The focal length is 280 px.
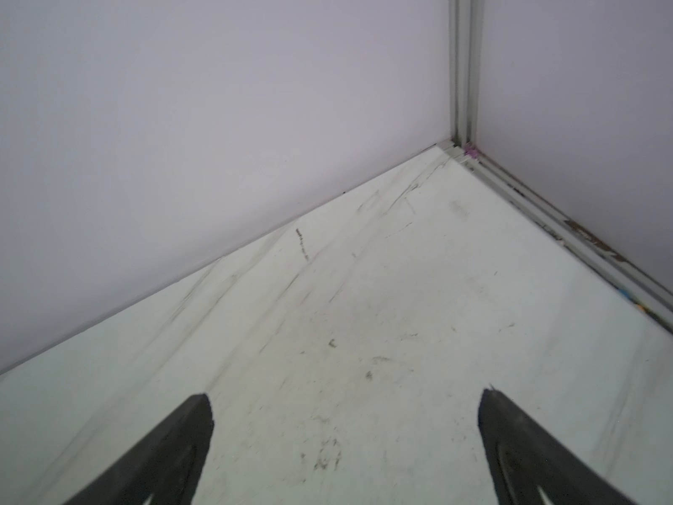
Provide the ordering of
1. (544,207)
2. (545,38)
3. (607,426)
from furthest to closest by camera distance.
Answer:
(544,207), (545,38), (607,426)

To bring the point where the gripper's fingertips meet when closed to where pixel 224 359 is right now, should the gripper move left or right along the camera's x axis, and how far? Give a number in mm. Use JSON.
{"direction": "left", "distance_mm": 144}

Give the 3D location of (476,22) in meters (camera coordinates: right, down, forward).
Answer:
(0.183, -0.280, 0.357)

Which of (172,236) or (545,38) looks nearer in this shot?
(545,38)

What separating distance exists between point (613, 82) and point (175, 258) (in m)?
0.594

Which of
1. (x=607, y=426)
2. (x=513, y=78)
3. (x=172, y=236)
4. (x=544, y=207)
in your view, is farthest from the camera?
(x=172, y=236)

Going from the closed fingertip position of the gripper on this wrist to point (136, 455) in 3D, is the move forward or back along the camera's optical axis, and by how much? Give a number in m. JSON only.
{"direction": "back", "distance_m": 0.025}

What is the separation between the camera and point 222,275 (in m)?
0.459

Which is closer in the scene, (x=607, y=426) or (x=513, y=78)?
(x=607, y=426)

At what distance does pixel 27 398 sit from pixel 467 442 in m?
0.602

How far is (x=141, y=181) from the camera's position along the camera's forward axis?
1.271ft

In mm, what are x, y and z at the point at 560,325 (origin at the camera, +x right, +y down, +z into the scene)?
(221, 67, 277)

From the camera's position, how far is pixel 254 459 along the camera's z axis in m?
0.293

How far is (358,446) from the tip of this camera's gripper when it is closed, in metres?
0.216

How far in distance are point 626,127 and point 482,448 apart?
30.5 centimetres

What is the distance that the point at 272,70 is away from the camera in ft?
1.158

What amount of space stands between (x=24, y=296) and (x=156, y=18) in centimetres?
43.8

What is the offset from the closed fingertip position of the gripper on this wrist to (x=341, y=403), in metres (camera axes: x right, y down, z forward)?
(0.004, 0.098, 0.202)

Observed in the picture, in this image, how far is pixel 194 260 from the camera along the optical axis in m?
0.495

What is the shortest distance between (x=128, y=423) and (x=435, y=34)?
2.054 feet

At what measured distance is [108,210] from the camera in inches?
15.70

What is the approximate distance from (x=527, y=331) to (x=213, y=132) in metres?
0.432

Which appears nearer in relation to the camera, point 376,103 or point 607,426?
point 607,426

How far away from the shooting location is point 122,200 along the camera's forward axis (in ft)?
1.303

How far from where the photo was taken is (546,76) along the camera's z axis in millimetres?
307

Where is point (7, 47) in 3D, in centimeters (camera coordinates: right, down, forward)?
(-31.5, -18.4, 27.2)

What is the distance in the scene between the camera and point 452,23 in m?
0.378
